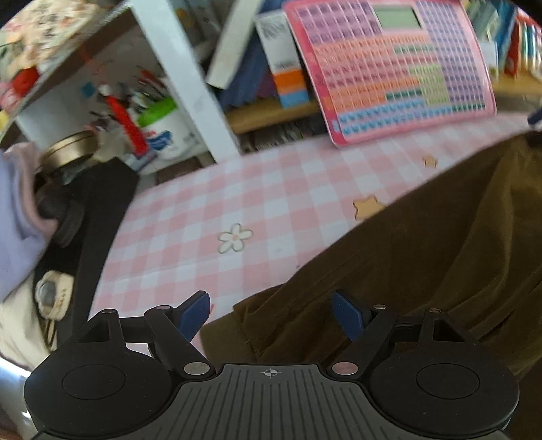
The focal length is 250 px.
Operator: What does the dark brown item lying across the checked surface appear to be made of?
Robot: It appears to be made of soft woven or knitted fabric.
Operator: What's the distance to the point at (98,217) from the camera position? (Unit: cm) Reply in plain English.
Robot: Relative to the camera, the point at (98,217) sits at a depth of 32.2 centimeters.
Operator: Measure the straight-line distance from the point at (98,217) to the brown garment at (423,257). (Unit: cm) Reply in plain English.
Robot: The straight-line distance between the point at (98,217) and the brown garment at (423,257) is 41.3 centimeters.
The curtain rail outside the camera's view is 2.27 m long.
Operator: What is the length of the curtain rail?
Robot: 2.27 m
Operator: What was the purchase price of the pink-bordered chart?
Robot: The photo cannot show that.
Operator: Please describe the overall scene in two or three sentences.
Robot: A dark brown cloth lies loosely across a pink and white checked surface, with two black gripper fingers visible at the lower edge of the view. Behind it are white-framed shelves holding books and other items, with a pink-bordered chart leaning against them. Various other objects are gathered at the left side.
